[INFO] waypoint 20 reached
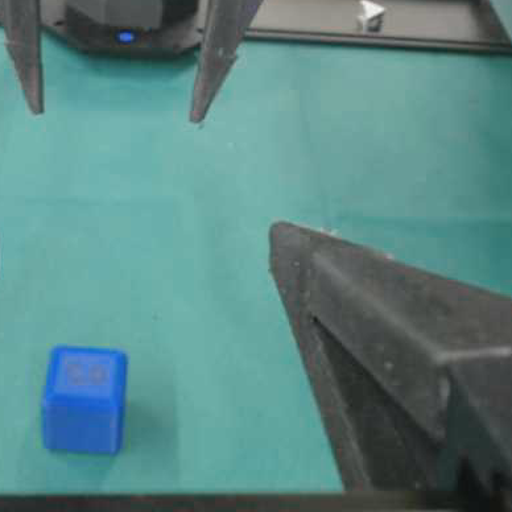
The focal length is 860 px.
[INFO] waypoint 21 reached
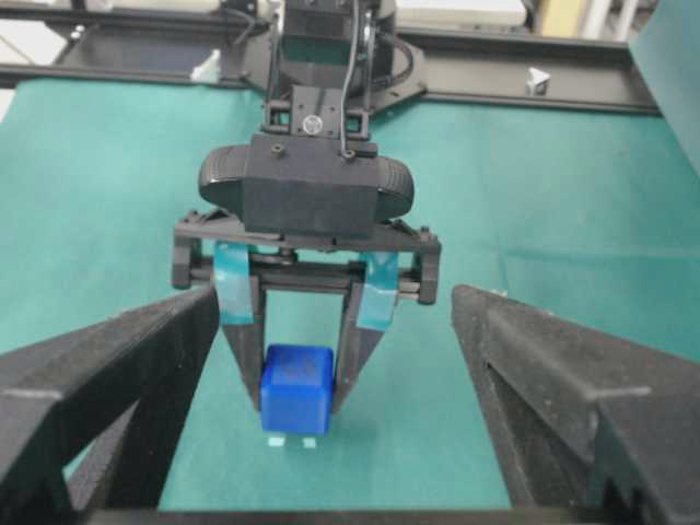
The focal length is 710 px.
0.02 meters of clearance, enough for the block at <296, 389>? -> No.
